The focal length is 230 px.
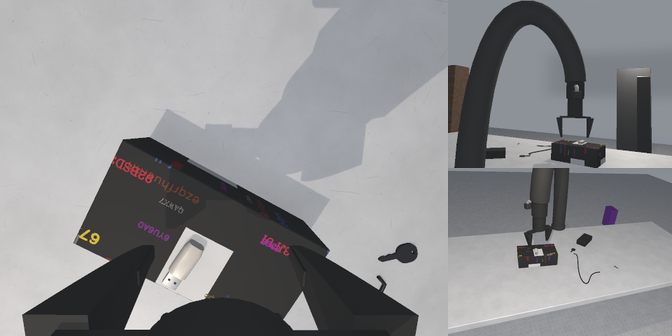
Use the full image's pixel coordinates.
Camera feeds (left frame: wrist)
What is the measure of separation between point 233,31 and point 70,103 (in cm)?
16.9

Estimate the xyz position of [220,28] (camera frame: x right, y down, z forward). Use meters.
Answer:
(-0.003, -0.128, 0.208)

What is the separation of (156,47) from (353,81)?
18.9cm

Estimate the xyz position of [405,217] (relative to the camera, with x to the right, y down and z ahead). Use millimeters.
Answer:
(190, 52, 238)

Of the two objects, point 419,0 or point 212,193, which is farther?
point 419,0

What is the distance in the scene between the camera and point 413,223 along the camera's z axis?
0.239m

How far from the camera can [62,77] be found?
214mm

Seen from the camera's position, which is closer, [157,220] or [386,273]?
[157,220]

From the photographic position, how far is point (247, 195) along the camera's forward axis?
21.2 cm

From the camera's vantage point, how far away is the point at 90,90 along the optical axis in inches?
8.52

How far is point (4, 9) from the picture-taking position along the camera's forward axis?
0.205m

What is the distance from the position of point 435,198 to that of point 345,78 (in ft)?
0.516

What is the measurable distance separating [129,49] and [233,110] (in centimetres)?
11.2

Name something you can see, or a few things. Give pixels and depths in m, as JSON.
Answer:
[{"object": "key", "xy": [402, 253], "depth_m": 0.242}, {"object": "plug", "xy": [184, 264], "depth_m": 0.167}, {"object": "box", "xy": [203, 213], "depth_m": 0.172}]

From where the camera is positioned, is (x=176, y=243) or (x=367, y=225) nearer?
(x=176, y=243)

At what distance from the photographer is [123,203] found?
0.559 ft

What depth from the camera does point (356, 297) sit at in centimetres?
8.8

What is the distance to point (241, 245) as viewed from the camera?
0.176 meters
